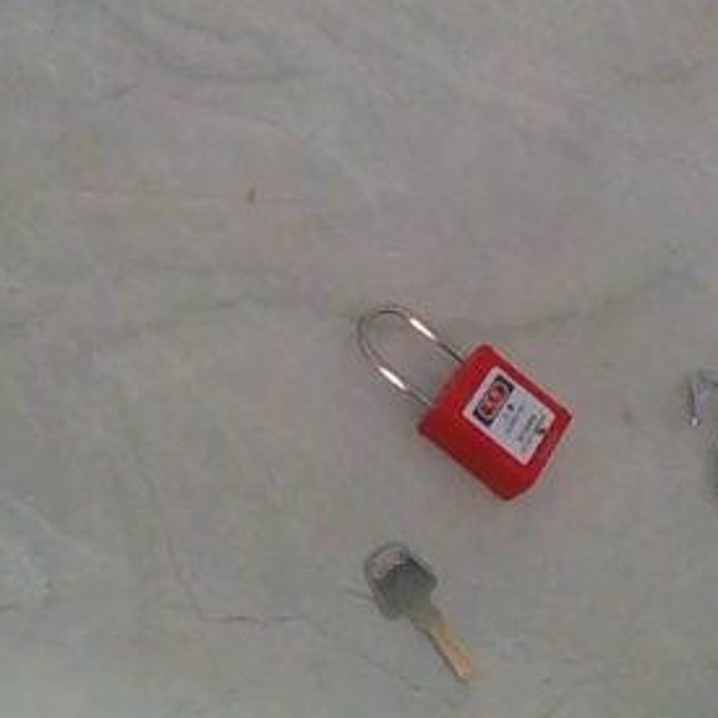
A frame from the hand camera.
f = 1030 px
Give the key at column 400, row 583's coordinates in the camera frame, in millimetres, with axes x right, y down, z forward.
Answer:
[2, 82, 355]
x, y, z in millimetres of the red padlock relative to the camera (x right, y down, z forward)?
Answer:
[37, 27, 378]
